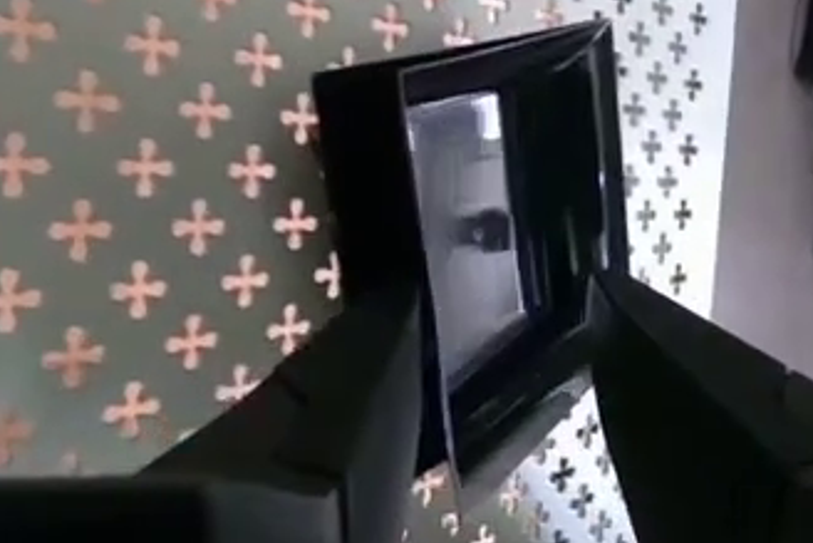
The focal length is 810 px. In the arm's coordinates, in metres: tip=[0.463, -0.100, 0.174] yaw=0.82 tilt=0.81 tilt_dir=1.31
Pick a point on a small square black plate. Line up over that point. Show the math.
Small square black plate: pixel (487, 214)
Going straight down, the gripper lands at: (373, 274)
Gap right in the image ≈ 0.024 m
Gap up in the image ≈ 0.008 m
Image right, in the arm's axes = (cos(yaw), sin(yaw)) = (cos(0.82), sin(0.82)) = (0.682, 0.731)
Image up, in the arm's axes = (-sin(yaw), cos(yaw)) = (-0.731, 0.682)
Move = gap right * image right + gap up * image up = 0.024 * (0.682, 0.731) + 0.008 * (-0.731, 0.682) = (0.011, 0.023) m
Target = tip + move = (0.463, -0.100) + (0.011, 0.023) = (0.474, -0.077) m
Distance to move = sqrt(0.011^2 + 0.023^2) = 0.025 m
Lined up before the move (within 0.02 m)? 0.025 >= 0.02, so no
